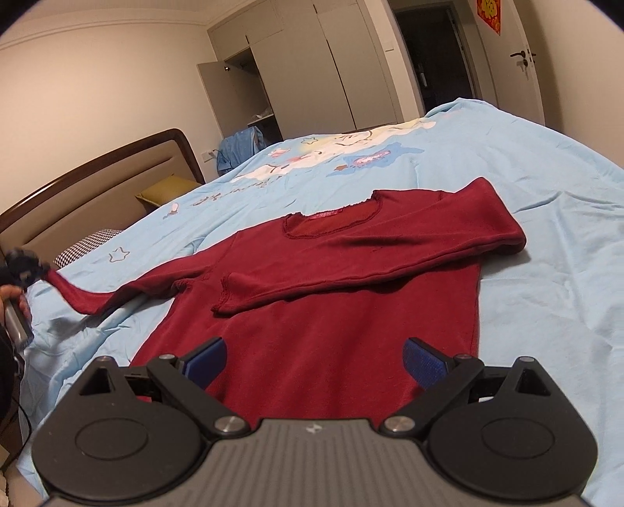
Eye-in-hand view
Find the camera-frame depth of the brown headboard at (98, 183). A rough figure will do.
1.4 m
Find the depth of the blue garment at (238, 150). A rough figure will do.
2.6 m
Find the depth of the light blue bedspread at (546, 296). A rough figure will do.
0.2 m
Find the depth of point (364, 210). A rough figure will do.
0.4 m
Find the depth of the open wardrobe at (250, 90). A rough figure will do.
3.0 m
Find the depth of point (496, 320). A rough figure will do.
0.2 m
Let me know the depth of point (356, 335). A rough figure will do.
0.2 m
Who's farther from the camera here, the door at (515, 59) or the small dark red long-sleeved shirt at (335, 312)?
the door
